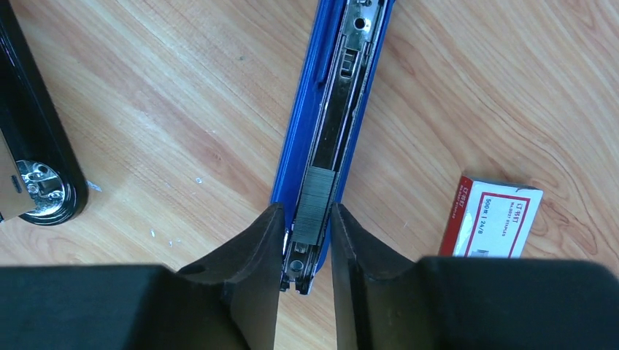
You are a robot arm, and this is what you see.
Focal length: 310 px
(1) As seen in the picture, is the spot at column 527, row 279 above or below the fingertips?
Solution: below
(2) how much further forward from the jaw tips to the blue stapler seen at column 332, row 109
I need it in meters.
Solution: 0.020
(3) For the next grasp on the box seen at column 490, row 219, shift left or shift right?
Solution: right
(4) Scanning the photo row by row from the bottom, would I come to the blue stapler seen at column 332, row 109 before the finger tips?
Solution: no
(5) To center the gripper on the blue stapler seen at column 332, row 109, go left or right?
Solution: right
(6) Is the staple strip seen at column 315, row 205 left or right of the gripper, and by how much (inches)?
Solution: right: 0.4
